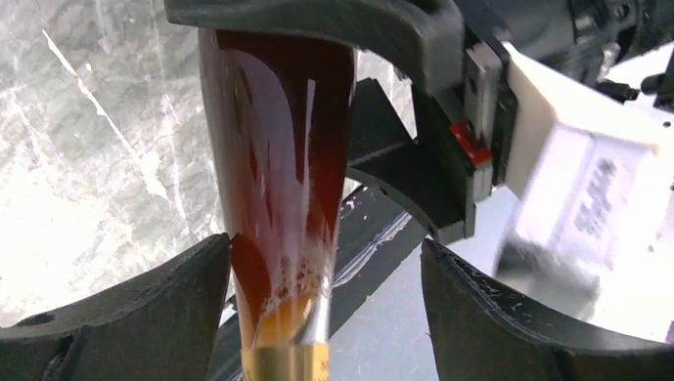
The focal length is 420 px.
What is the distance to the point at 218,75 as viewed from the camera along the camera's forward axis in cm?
16.3

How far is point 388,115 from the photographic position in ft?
0.712

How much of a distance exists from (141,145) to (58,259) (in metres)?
0.084

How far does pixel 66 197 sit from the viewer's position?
248 millimetres

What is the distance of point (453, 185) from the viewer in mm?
178

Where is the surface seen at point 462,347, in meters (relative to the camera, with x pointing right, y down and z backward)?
(0.030, 0.037, -0.099)

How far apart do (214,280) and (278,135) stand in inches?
2.10

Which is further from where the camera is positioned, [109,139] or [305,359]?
[109,139]

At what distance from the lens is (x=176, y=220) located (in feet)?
0.969

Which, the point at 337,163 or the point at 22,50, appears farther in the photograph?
the point at 22,50

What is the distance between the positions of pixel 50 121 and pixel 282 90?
0.161 metres

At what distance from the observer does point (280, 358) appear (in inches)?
5.02

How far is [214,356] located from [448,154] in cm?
27.3

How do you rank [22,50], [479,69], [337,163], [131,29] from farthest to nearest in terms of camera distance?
1. [131,29]
2. [22,50]
3. [337,163]
4. [479,69]

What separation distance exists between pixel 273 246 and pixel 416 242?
360 millimetres

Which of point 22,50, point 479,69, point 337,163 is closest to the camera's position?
point 479,69

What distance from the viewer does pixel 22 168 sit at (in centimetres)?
23.1

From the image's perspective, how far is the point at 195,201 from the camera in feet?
0.986

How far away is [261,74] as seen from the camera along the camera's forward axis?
0.503ft

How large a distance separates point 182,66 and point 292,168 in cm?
16.7

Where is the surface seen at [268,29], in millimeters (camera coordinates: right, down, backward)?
(-23, -55, -145)

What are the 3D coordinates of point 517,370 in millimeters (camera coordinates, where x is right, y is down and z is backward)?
(30, 29, -68)

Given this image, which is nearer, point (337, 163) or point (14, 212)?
point (337, 163)
